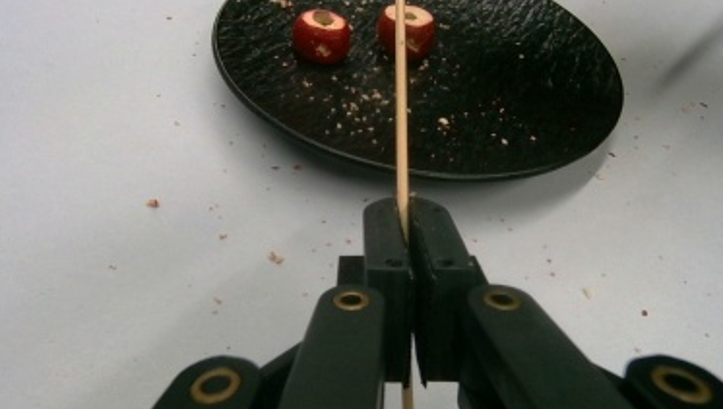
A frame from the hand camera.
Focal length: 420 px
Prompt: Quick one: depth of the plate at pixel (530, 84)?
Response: 224 mm

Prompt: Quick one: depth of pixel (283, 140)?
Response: 193 mm

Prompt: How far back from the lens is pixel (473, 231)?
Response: 171 mm

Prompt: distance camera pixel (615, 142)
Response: 218 mm

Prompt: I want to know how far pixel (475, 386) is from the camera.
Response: 71 mm

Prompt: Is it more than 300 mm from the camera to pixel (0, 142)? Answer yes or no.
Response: No

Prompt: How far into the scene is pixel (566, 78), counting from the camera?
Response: 223 mm

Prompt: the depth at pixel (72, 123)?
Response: 187 mm

